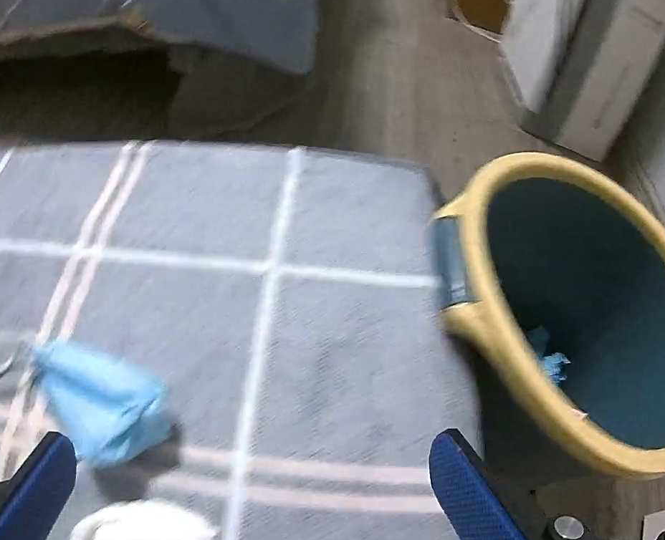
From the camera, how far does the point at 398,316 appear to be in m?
0.257

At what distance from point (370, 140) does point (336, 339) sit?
575mm

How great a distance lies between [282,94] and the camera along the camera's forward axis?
27.79 inches

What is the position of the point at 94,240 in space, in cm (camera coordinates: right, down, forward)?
(-15.6, -2.2, 26.2)

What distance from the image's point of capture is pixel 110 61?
81.8cm

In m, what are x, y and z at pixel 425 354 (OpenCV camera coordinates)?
(0.054, 0.047, 0.244)

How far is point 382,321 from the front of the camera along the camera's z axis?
0.253 meters

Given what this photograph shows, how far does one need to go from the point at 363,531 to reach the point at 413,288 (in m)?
0.144

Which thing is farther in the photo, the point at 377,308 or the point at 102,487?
the point at 377,308

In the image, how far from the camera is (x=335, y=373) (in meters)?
0.231

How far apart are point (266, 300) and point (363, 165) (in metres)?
0.142

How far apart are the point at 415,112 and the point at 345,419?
2.453 feet

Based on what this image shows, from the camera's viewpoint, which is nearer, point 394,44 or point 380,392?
point 380,392

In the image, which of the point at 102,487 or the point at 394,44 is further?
the point at 394,44

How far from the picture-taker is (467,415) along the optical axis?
0.742 ft

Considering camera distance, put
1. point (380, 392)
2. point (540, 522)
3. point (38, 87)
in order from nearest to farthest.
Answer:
1. point (540, 522)
2. point (380, 392)
3. point (38, 87)

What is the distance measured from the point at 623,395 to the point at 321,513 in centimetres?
33.5

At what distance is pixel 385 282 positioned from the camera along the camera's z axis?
270 mm

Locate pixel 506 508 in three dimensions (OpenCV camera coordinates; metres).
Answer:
(0.038, 0.046, 0.076)

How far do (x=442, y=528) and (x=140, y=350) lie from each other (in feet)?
0.614

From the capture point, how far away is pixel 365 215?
0.302m

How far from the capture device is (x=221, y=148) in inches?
12.80

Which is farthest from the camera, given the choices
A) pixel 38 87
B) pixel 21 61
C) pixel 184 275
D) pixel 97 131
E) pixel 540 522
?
pixel 21 61
